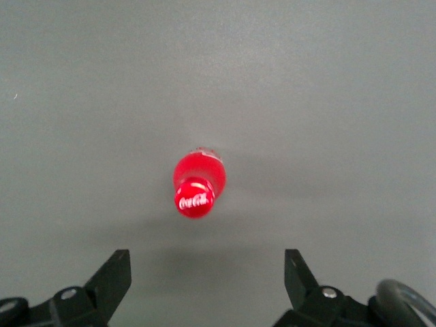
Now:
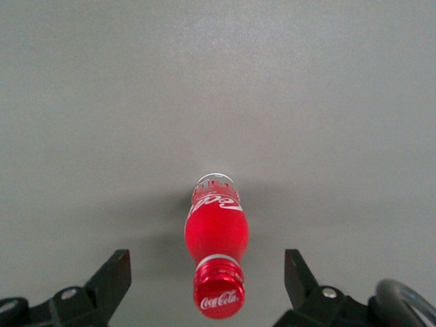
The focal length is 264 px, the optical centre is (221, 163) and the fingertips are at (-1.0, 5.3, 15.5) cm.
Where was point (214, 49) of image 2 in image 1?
[206, 38]
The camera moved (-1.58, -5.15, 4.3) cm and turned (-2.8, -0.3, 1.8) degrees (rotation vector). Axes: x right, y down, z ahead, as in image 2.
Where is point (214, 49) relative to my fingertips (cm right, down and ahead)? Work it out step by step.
In image 1: (206, 38)
Lens distortion: small
Corrected for the turn = (206, 38) rotated by (2.8, 0.3, -1.8) degrees = (203, 22)
Disparity in y = 22 - 49 = -27 px
Pixels from centre = 22 - 163 = -141 px
Depth = (focal length * move down - pixels from centre * move ahead) / disparity = (264 * (-5.15) - (-141) * 4.3) / (-27) = (-1359.6 - (-606.3)) / (-27) = -753.3 / (-27) = 27.9 cm
Right of the camera: about -0.7 cm
Down from the camera: about -12.2 cm
Offset = (right, down, depth) - fingertips = (-0.7, -12.2, 27.9) - (-1.0, 5.3, 15.5) = (0.3, -17.5, 12.4) cm
Between the fingers? no
